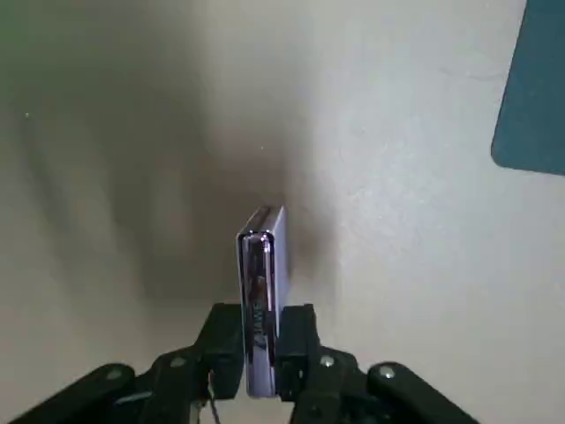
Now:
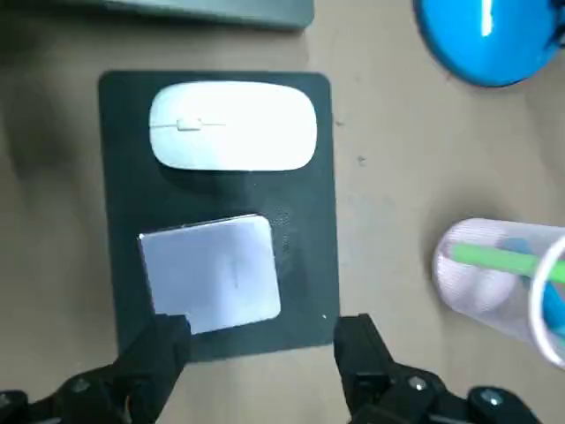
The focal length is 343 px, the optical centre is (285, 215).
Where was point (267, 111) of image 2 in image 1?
out of view
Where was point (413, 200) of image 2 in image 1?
out of view
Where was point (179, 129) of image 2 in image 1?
out of view
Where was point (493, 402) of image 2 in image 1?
on the gripper
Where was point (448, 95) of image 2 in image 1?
out of view
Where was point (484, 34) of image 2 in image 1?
out of view
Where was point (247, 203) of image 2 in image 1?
out of view
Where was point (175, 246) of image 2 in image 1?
out of view
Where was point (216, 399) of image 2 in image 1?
out of view
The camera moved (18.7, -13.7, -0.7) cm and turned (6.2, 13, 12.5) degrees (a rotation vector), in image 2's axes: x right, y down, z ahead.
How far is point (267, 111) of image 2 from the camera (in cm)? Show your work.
Match in image 1: out of view, so can't triangulate
Depth: about 22.8 cm
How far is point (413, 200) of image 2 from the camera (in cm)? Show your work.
Match in image 1: out of view, so can't triangulate
Depth: about 27.7 cm
